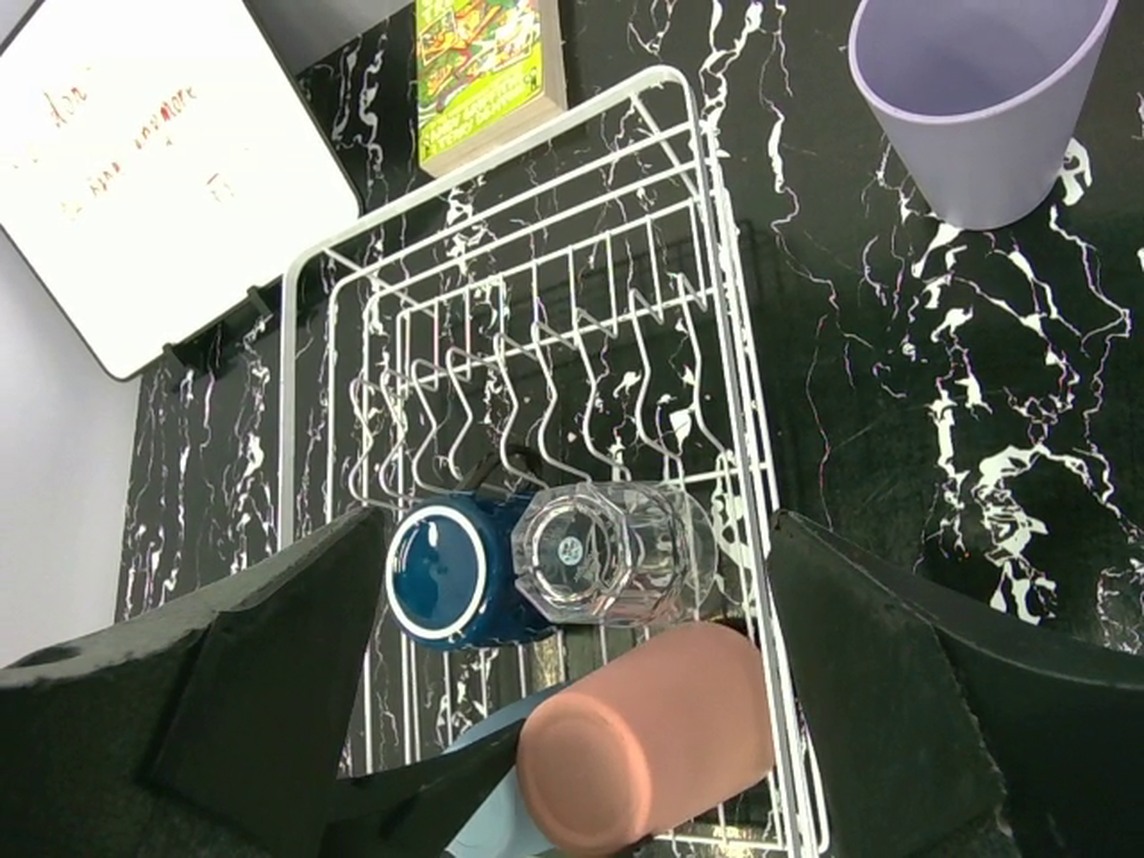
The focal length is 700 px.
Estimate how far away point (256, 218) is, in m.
0.62
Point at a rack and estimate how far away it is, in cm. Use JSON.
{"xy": [565, 317], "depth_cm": 49.3}
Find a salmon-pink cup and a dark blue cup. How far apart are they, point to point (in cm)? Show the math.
Salmon-pink cup: pixel (656, 737), depth ≈ 26.3 cm
Dark blue cup: pixel (454, 597), depth ≈ 36.5 cm
Gap in the image plane ≈ 9.8 cm
Depth gap = 36.5 - 26.3 = 10.2 cm
Distance = √(gap in the image plane² + depth gap²) = √(9.8² + 10.2²) = 14.1 cm
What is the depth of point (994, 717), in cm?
6.7
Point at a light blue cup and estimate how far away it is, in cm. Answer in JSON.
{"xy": [503, 830], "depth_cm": 30.6}
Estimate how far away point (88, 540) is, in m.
0.76
